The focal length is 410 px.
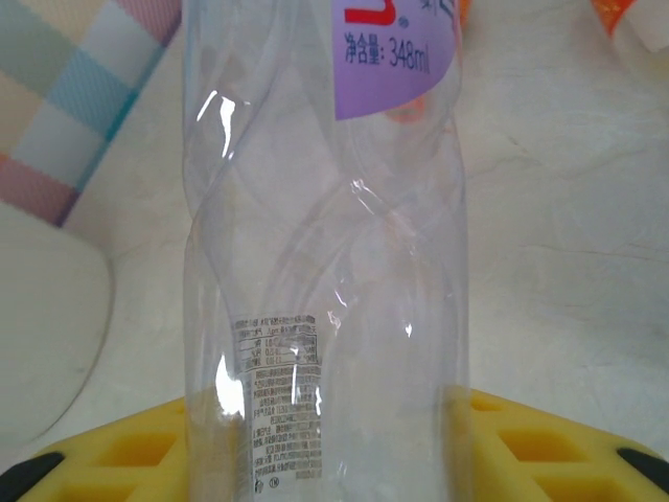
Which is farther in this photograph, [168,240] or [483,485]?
[168,240]

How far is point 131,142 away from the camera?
52.9 cm

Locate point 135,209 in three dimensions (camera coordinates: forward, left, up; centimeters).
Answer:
(46.2, 21.9, 4.8)

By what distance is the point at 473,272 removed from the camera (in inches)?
9.65

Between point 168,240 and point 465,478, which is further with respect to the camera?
point 168,240

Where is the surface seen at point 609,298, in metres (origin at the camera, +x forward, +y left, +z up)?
(0.205, -0.141, -0.023)

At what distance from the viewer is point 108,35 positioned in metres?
0.583

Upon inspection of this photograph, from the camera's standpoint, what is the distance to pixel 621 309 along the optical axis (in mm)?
201

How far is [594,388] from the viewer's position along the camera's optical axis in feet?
0.639

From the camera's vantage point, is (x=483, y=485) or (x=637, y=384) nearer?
(x=483, y=485)

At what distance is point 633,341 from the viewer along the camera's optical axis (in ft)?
0.636

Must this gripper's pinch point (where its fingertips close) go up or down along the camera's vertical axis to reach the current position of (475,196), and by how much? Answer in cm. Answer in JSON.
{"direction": "up", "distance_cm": 7.1}

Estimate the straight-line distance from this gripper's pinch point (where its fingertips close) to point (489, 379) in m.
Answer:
0.155

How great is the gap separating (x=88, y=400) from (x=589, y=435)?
424 millimetres

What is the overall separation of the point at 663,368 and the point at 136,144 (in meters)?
0.552

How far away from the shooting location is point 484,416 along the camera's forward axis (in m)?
0.073

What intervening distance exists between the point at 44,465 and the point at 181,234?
0.360 meters

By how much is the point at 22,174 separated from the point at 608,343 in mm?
662

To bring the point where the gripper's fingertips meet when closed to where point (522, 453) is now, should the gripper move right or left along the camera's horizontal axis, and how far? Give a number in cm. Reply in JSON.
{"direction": "right", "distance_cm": 3.2}

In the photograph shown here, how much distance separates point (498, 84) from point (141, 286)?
358mm

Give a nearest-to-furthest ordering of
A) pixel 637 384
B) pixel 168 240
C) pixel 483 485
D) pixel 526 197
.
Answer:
pixel 483 485 → pixel 637 384 → pixel 526 197 → pixel 168 240

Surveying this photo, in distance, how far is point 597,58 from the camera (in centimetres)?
25.5

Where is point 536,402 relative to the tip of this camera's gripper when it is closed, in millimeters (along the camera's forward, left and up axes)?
(112, -102, -40)

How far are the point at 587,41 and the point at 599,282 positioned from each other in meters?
0.164

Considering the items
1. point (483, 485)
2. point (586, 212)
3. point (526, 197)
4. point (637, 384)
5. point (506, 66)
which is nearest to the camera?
point (483, 485)

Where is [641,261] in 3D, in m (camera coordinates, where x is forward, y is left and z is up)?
(0.204, -0.157, -0.005)

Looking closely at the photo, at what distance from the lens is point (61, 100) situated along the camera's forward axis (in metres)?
0.558
